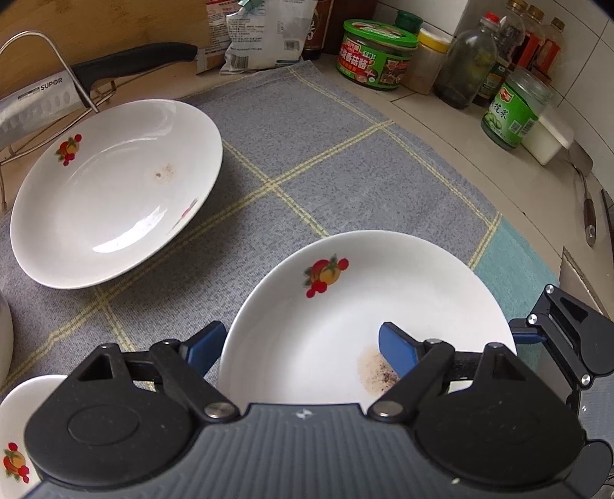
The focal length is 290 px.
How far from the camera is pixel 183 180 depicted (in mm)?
193

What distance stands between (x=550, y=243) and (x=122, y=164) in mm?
464

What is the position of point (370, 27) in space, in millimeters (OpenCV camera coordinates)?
(90, -313, 288)

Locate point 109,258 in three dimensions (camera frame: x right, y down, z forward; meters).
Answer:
(-0.130, 0.000, 0.161)

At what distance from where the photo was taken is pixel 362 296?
172 millimetres

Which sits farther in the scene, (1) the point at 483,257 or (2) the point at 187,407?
(1) the point at 483,257

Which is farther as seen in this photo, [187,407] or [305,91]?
[305,91]

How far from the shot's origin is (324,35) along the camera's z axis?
31.9 cm

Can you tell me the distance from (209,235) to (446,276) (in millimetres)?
159

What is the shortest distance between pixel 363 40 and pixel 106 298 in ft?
1.246

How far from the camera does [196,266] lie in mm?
174

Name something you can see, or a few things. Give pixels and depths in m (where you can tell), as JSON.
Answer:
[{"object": "brown stain", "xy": [376, 372], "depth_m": 0.154}, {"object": "grey checked cloth", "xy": [307, 161], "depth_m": 0.234}, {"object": "spatula", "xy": [585, 191]}]

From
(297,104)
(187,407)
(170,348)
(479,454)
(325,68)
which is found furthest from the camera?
(325,68)

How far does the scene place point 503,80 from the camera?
13.57 inches

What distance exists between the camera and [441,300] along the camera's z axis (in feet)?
0.566

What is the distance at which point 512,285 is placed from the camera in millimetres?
210

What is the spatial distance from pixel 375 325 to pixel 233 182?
0.145m

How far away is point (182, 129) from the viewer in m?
0.204
